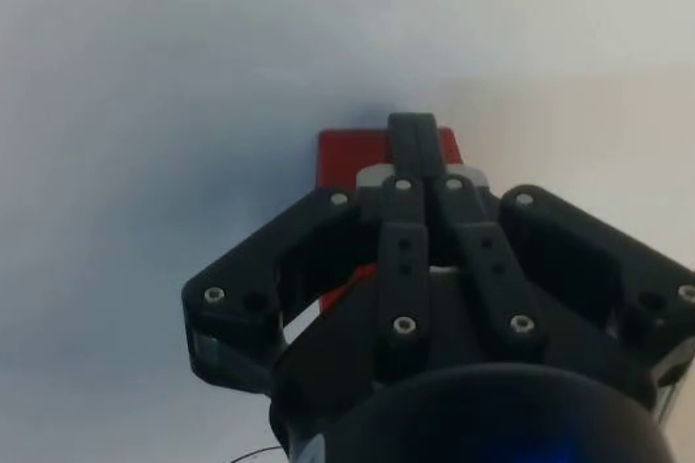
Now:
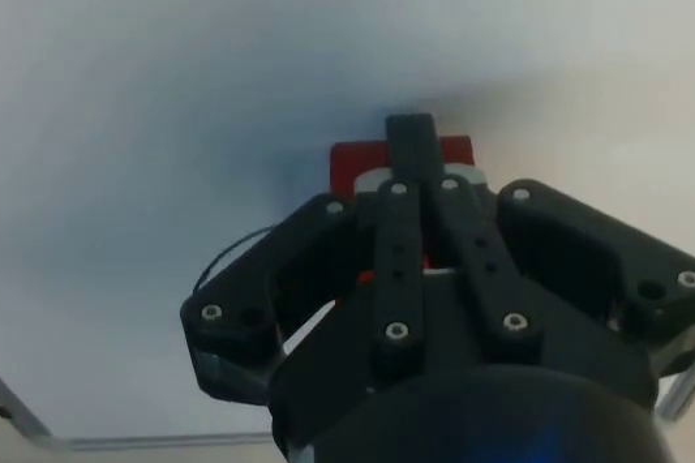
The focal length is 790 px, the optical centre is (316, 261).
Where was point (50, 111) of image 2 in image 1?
[104, 372]
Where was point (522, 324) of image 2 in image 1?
moved
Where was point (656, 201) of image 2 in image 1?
hidden
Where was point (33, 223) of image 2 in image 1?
[71, 451]
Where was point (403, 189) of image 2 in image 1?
moved
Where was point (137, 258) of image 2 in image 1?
out of view
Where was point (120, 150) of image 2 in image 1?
[151, 398]
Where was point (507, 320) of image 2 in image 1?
moved
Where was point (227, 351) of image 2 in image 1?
moved
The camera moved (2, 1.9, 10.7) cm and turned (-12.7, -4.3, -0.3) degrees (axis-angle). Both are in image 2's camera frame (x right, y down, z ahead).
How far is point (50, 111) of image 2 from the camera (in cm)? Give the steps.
Same point in image 1: (104, 372)
Lens distortion: small
Corrected for the turn = (104, 372) rotated by (12.7, 4.3, 0.3) degrees = (168, 195)
Disparity in x = 168 − 50 = 118 px
Pixels from centre = 168 − 316 = -148 px
Depth = (focal length × move right − pixels from centre × move ahead) / disparity = (790 × 2 − (-148) × 10.7) / 118 = (1580 − (-1583.6)) / 118 = 3163.6 / 118 = 26.8 cm
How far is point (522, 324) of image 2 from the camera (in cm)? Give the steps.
Same point in image 1: it moved, so can't triangulate
Depth by eye ≈ 13.1 cm
